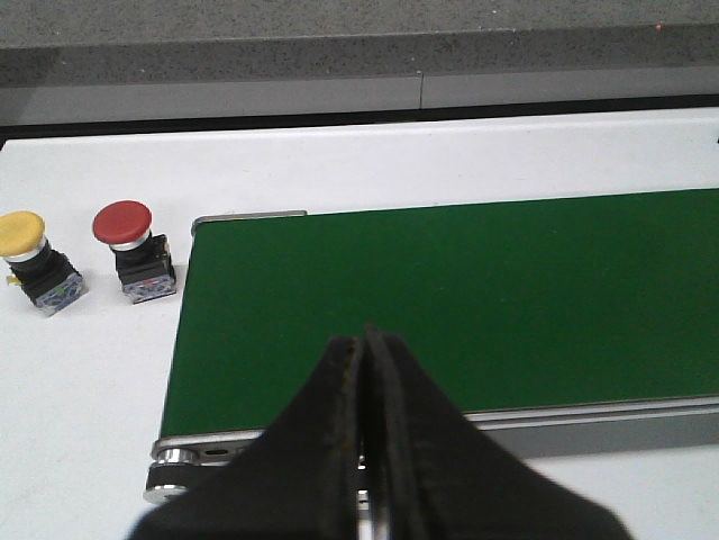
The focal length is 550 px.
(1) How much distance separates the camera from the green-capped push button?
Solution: No green-capped push button in this image
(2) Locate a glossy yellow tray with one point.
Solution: Not found
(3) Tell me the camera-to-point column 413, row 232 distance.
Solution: ~37.0 cm
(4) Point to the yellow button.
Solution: column 25, row 233
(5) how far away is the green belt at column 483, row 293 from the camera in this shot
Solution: ~33.6 cm
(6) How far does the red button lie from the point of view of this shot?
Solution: ~37.3 cm
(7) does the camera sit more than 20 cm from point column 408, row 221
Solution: Yes
